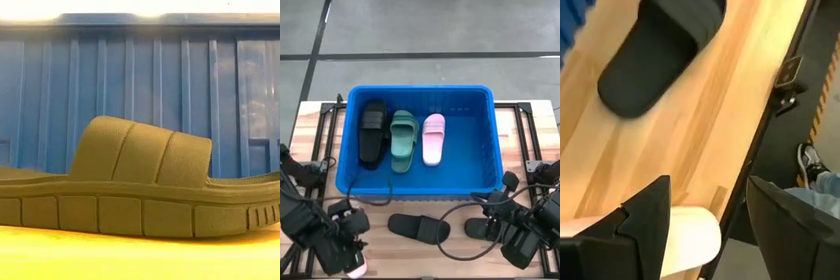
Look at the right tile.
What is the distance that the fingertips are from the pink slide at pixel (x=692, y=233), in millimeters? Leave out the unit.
239
